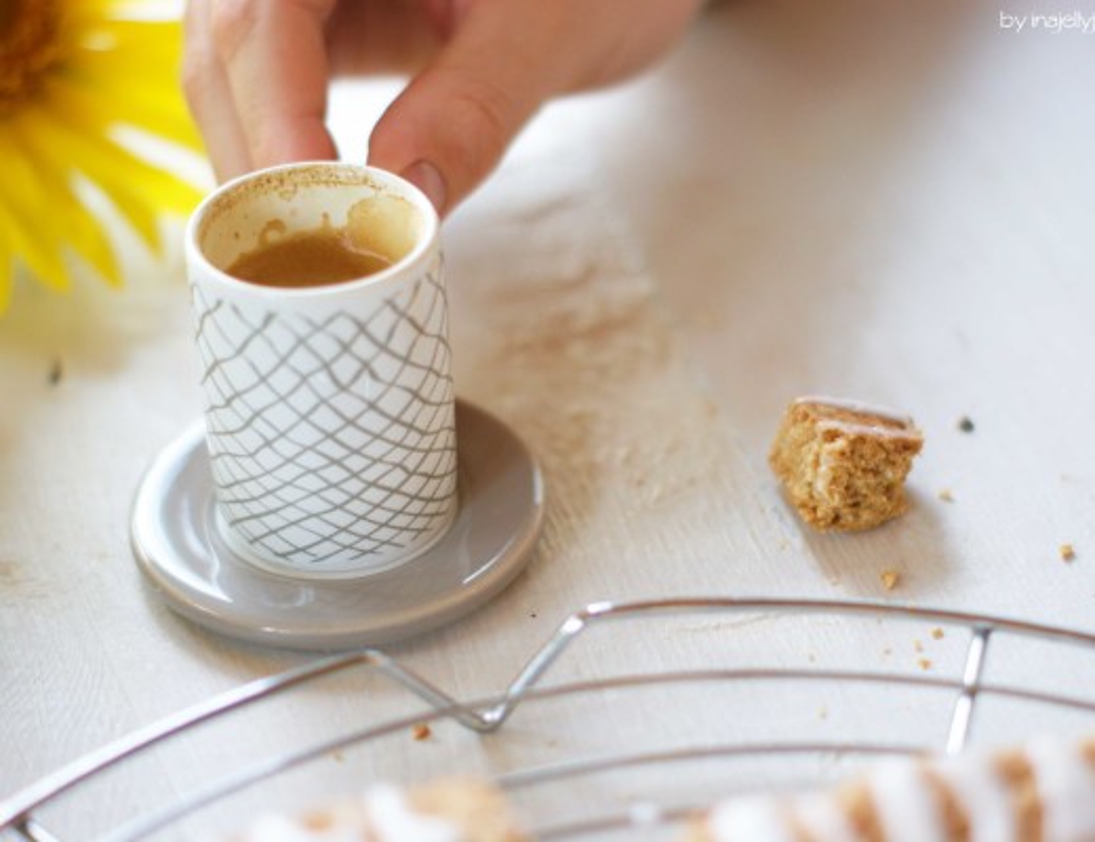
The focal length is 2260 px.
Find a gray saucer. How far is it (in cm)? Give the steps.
Pixel: (342, 603)
Opposite edges: (144, 569), (535, 535)
Size in the image = sqrt((535 - 144)^2 + (569 - 535)^2) = 392 px
Real size ≈ 8.5 cm
Distance from the camera = focal length * real size / size in the image = 2260 * 8.5 / 392 = 49.0 cm
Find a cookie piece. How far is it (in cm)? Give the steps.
Pixel: (845, 462)
Opposite edges: (773, 443), (904, 478)
Size in the image = sqrt((904 - 773)^2 + (478 - 443)^2) = 136 px
Real size ≈ 3.0 cm
Distance from the camera = focal length * real size / size in the image = 2260 * 3.0 / 136 = 49.9 cm
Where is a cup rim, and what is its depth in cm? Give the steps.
Pixel: (316, 289)
Opposite edges: (186, 245), (439, 222)
Size in the image = sqrt((439 - 186)^2 + (245 - 222)^2) = 254 px
Real size ≈ 5.3 cm
Distance from the camera = focal length * real size / size in the image = 2260 * 5.3 / 254 = 47.2 cm
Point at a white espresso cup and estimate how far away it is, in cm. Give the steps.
Pixel: (325, 377)
Opposite edges: (308, 167), (346, 575)
Size in the image = sqrt((346 - 308)^2 + (575 - 167)^2) = 410 px
Real size ≈ 8.5 cm
Distance from the camera = focal length * real size / size in the image = 2260 * 8.5 / 410 = 46.9 cm
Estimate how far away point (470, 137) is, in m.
0.519
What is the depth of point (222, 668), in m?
0.482
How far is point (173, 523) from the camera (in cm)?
50.1
